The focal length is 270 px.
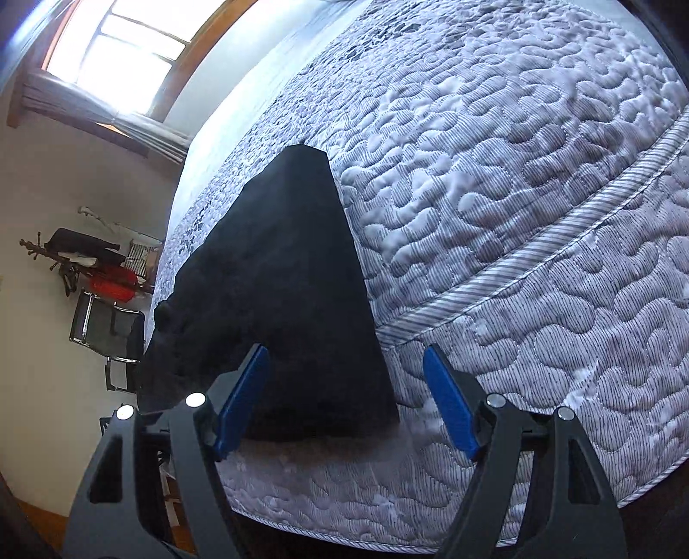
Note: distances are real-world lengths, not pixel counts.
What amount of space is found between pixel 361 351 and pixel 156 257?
2.752 meters

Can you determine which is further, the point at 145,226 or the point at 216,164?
the point at 145,226

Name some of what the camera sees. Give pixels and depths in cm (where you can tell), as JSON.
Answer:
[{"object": "mattress", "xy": [516, 171], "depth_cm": 12.0}, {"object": "coat rack", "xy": [54, 255]}, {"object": "black chair", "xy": [107, 326]}]

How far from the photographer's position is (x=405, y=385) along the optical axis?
0.144 meters

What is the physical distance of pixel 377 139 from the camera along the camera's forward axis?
0.655 ft

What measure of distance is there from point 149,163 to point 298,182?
252.5 cm

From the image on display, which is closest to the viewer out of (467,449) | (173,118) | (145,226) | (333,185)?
(467,449)

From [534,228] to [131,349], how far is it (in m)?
2.296

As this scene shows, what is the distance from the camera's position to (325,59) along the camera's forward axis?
400 millimetres

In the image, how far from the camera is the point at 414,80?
0.187m

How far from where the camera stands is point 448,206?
0.147 meters

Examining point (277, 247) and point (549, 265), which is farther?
point (277, 247)

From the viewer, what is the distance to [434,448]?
0.119 metres

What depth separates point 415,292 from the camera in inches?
6.17

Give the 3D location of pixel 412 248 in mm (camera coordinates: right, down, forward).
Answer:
(41, -22, 161)

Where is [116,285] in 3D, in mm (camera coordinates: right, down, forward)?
(-1989, 10, 1670)

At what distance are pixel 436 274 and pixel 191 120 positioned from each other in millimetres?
2295

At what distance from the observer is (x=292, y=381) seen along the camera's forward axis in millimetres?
148
